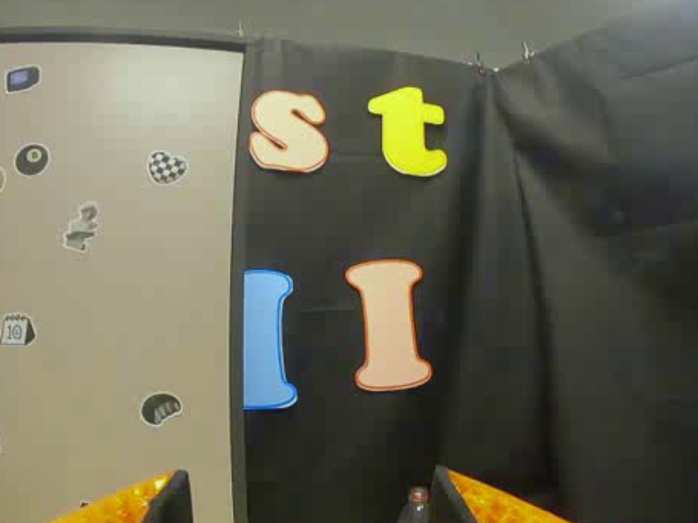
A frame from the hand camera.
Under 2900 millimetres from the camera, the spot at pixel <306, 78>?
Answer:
yes
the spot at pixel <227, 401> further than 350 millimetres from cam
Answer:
yes
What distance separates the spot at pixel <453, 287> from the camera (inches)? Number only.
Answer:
51.5
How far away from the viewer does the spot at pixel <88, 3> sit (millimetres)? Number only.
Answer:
2085
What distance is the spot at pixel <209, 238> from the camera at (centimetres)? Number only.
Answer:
57.1
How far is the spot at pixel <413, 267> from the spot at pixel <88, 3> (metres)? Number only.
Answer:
2.364
